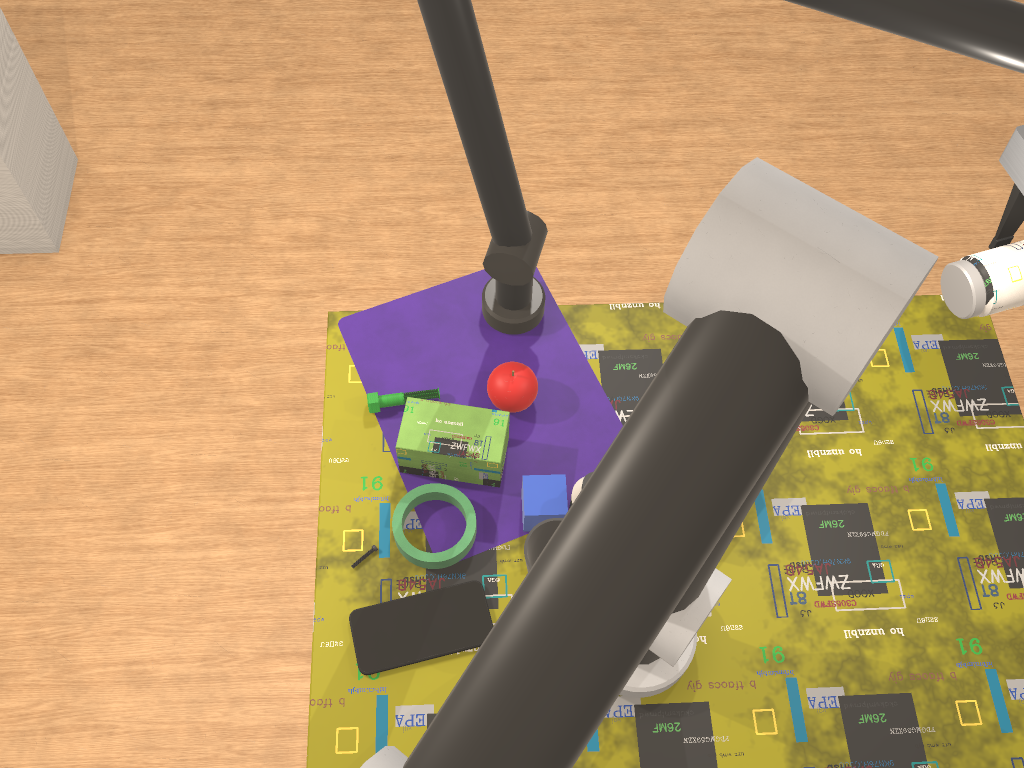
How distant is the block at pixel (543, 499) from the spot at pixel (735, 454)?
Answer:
approx. 0.67 meters
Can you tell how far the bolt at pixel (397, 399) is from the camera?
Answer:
approx. 1.29 meters
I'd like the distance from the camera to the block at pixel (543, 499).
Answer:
approx. 1.20 meters
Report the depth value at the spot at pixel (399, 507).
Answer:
approx. 1.22 meters
